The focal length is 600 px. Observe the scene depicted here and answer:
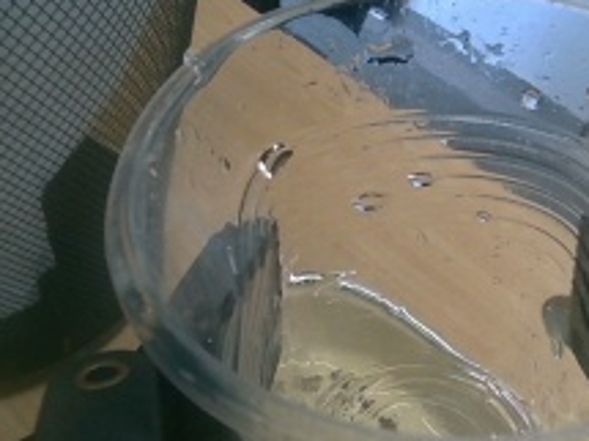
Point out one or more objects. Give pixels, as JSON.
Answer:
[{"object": "plastic cup", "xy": [456, 297]}]

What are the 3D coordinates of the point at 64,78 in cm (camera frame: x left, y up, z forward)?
(7.6, 4.8, 21.3)

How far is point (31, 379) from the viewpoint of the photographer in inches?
12.10

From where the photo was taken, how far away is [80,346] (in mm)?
320

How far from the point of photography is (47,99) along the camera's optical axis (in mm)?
215

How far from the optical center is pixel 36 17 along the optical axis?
189mm

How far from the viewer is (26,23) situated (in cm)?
18.8

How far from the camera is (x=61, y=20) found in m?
0.195

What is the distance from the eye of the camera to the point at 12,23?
0.609 ft

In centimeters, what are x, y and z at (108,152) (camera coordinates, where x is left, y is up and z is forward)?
(7.4, 2.8, 25.5)

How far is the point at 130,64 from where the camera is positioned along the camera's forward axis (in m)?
0.229
